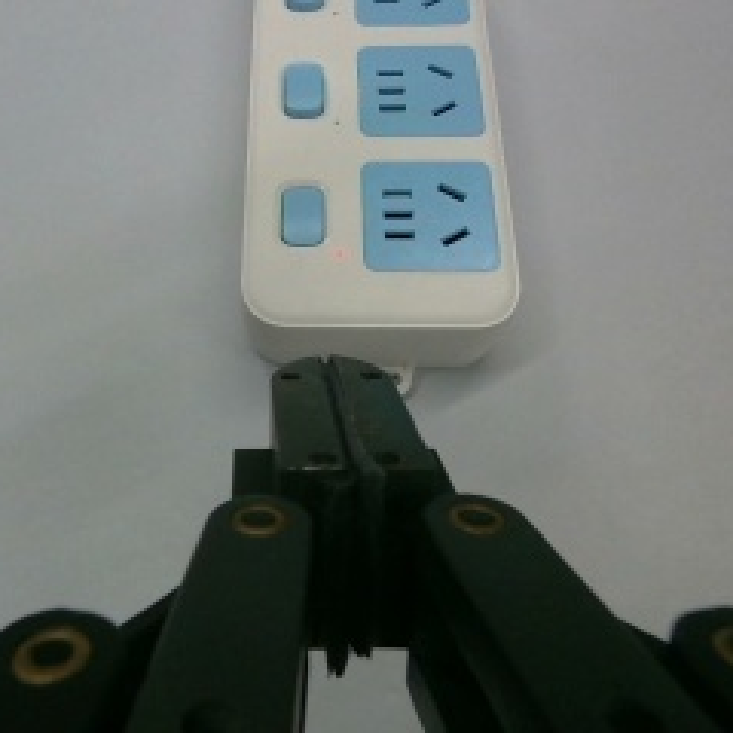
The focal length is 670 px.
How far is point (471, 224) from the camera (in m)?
0.172
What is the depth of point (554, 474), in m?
0.178
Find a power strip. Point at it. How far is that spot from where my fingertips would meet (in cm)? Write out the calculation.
Where the fingertips would meet: at (328, 410), depth ≈ 11.4 cm
Power strip: at (377, 264), depth ≈ 16.9 cm
Ahead = object depth − fingertip depth = 16.9 − 11.4 = 5.5 cm
Right of the fingertips ≈ 1.7 cm
Down from the fingertips ≈ -3.4 cm
Distance = √(ahead² + right² + down²) = √(5.5² + 1.7² + (-3.4)²) = 6.7 cm
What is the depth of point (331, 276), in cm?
16.9
